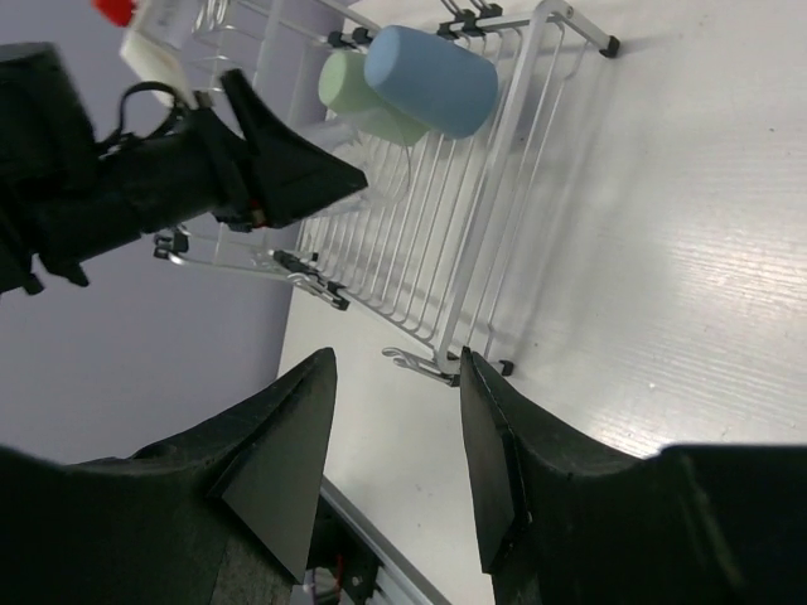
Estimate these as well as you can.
Which side would I find the blue cup at pixel (435, 81) on relative to my fingers, left or right?
right
From the tips of the fingers, how far forward along the approach axis is the rack at pixel (424, 261)? Report lengths in m.
0.325
Which way to the rack at pixel (424, 261) from the tool tip, left or right?
right
If the gripper moves 0.6m in the direction it points, is it still short of the blue cup at pixel (435, 81), or not?
No.
